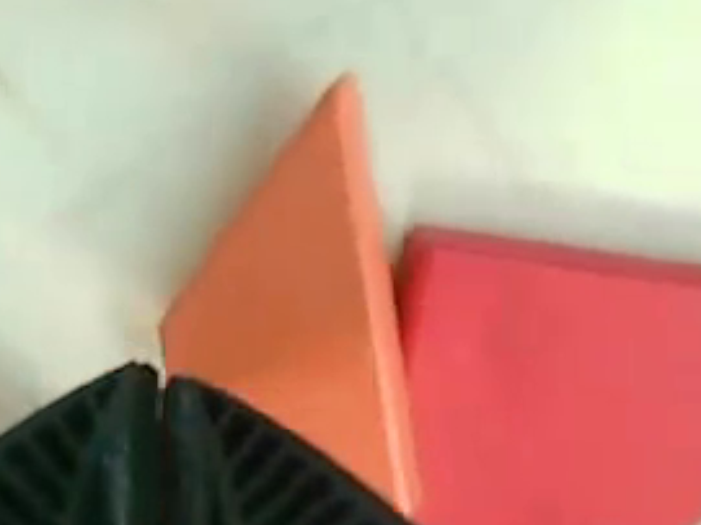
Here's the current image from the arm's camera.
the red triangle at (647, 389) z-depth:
0.139 m
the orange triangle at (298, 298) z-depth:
0.126 m
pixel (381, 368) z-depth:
0.125 m
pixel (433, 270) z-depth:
0.131 m
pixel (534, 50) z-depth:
0.132 m
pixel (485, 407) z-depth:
0.136 m
